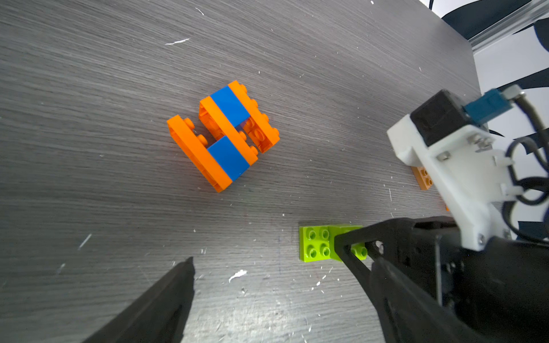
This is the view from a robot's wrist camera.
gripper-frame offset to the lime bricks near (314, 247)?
0.037 m right, 0.071 m down, 0.078 m forward

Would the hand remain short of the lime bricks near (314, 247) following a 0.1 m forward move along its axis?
no

